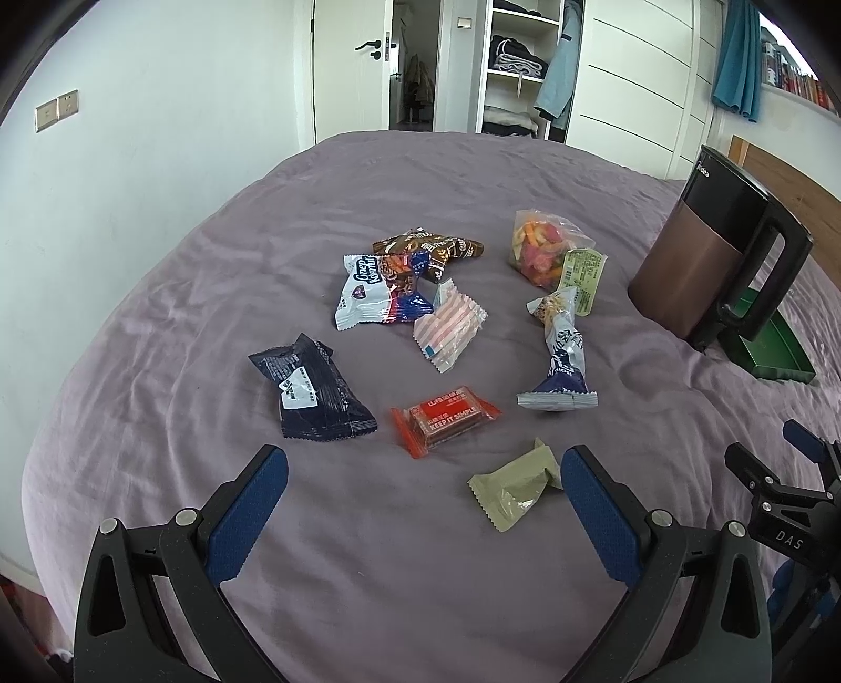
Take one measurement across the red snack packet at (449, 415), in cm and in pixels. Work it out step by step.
Physical size ≈ 5.6 cm
Edge pixels: (400, 435), (485, 401)
Size in pixels = √((485 - 400)² + (435 - 401)²) = 92 px
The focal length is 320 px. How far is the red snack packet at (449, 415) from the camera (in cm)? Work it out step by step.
Distance = focal length × physical size / size in pixels = 320 × 5.6 / 92 = 19.5 cm
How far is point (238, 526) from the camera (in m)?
0.07
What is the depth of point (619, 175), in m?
0.73
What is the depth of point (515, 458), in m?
0.18
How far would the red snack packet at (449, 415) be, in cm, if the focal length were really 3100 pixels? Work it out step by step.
Distance = focal length × physical size / size in pixels = 3100 × 5.6 / 92 = 188.7 cm
